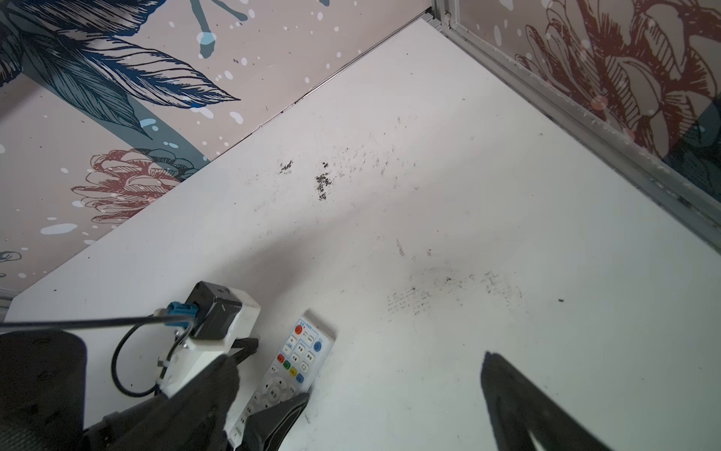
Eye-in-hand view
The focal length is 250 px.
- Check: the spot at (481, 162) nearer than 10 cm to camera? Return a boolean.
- false
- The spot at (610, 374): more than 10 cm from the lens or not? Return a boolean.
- true
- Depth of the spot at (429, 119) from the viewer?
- About 36.2 cm from the camera.
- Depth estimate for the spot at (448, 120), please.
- Looks like 34.8 cm.
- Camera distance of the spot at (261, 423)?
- 19.9 cm from the camera.
